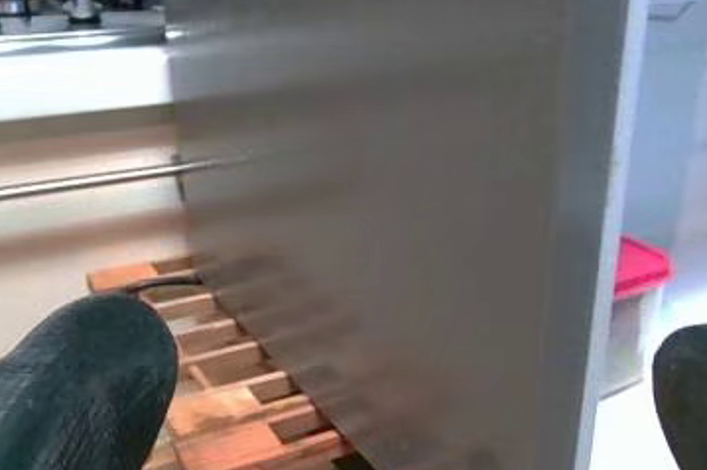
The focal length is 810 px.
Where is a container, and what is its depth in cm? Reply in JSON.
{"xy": [642, 276], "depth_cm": 33.6}
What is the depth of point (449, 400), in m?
0.323
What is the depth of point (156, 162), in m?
0.601
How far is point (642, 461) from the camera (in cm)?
33.3
